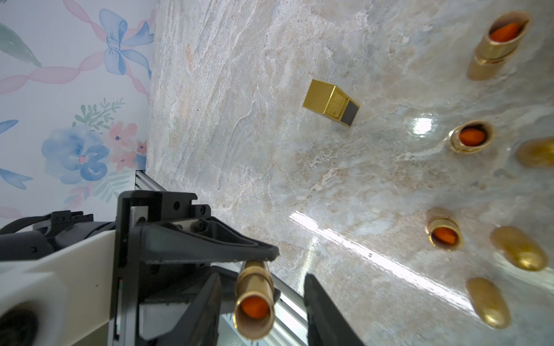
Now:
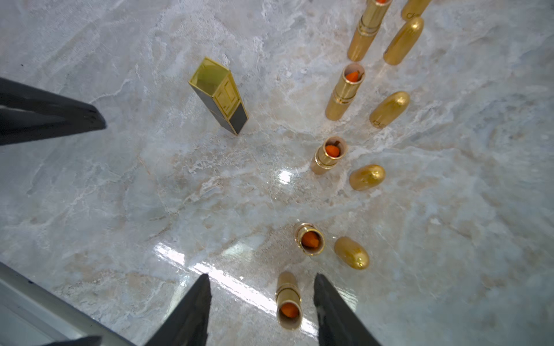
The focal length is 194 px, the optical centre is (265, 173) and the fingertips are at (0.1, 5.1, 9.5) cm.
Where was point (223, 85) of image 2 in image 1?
[331, 98]
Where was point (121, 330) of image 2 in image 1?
[282, 278]
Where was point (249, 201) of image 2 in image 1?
[370, 188]
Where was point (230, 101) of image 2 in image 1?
[339, 105]
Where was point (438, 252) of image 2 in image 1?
out of view
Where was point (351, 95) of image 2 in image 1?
[507, 51]
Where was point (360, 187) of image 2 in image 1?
[538, 164]
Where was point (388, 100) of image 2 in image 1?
out of view
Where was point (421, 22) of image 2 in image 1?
out of view
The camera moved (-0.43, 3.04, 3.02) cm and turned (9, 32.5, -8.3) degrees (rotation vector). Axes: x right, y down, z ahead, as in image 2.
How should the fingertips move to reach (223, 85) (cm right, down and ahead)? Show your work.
Match in image 1: (331, 98)
Lens distortion: small
With the camera's turn undone = (331, 98) rotated by (-9, -32.5, 8.3) degrees = (225, 135)
Parallax in y = 135 - 85 = 50 px
Pixels from centre = 135 - 173 = -38 px
Depth = (focal length × move down - pixels from centre × move ahead) / parallax = (194 × 3.04 - (-38) × 3.02) / 50 = (589.76 - (-114.76)) / 50 = 704.52 / 50 = 14.1 cm
Right of the camera ≈ -3.0 cm
Down from the camera ≈ -6.0 cm
From the fingertips = (right, down, depth) - fingertips = (-3.0, -6.0, 14.1) - (0.1, 5.1, 9.5) = (-3.1, -11.1, 4.6) cm
Between the fingers? no
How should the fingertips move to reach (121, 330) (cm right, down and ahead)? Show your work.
Match in image 1: (282, 278)
Lens distortion: small, but non-square pixels can throw off triangulation
Estimated depth ≈ 18.7 cm
Right of the camera ≈ -13.8 cm
Down from the camera ≈ 14.2 cm
From the fingertips = (right, down, depth) - fingertips = (-13.8, 14.2, 18.7) - (0.1, 5.1, 9.5) = (-13.9, 9.1, 9.2) cm
Between the fingers? no
